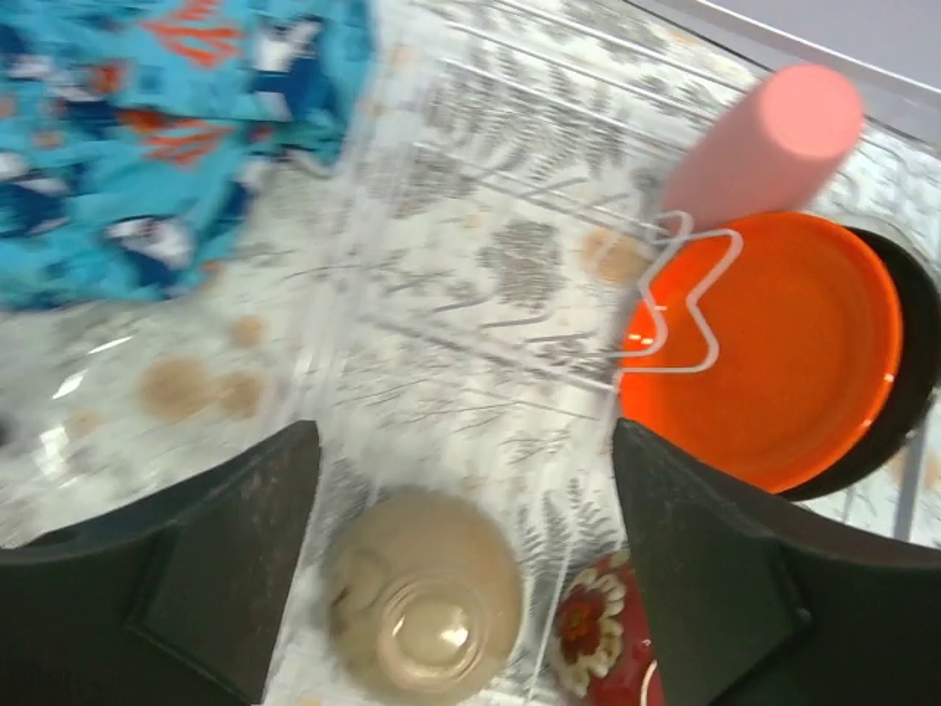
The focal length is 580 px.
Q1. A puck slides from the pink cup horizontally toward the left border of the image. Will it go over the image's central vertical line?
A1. yes

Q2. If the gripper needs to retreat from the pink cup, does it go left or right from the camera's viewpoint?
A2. left

